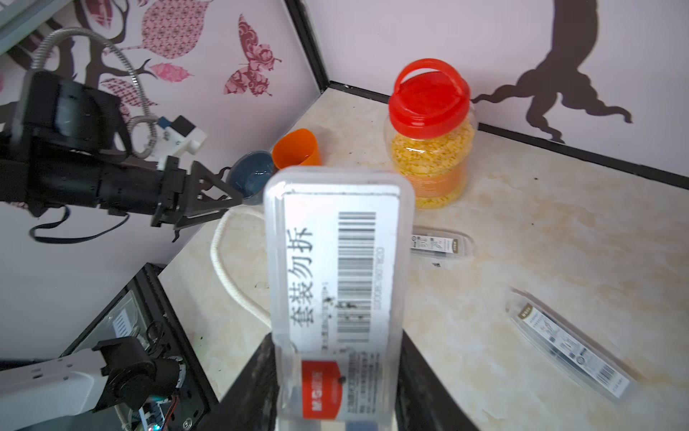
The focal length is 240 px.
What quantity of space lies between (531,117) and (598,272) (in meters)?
0.277

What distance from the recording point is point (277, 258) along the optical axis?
0.072 meters

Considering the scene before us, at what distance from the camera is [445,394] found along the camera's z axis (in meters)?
0.065

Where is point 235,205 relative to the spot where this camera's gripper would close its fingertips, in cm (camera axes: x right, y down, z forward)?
(-15.0, -5.5, 26.2)

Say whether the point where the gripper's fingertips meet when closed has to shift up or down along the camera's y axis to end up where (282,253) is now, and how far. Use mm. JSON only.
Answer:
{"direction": "up", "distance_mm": 38}

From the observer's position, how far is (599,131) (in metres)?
0.413

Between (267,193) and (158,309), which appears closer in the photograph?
(267,193)

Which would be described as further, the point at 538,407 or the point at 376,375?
the point at 538,407

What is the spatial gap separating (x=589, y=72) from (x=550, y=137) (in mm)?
123

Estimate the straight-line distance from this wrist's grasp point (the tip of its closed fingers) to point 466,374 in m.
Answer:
0.351

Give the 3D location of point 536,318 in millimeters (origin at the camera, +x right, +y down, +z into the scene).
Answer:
(275, 141, 331)

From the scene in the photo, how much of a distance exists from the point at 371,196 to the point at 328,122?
0.682 m

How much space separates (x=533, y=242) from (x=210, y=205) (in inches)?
19.65

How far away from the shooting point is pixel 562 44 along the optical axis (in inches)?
14.46

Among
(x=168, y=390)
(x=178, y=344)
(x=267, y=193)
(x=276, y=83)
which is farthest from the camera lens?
(x=276, y=83)

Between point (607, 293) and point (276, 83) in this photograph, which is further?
point (276, 83)

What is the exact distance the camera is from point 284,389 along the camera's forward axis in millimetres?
80

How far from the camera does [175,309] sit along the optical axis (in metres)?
0.562

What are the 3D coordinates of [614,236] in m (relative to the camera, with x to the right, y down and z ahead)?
(0.420, 0.039, 0.363)

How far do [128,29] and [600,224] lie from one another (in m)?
0.900

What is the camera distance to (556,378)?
1.024 ft

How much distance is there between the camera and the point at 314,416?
0.267ft

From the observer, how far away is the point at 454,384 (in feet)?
1.120

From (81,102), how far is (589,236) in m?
0.682

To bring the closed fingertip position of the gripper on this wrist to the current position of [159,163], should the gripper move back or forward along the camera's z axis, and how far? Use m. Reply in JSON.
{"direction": "forward", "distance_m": 0.226}

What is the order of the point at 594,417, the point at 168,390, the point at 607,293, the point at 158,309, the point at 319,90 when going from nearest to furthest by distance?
the point at 594,417, the point at 607,293, the point at 168,390, the point at 158,309, the point at 319,90

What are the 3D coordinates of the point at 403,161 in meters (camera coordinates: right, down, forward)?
(0.109, -0.071, 0.392)
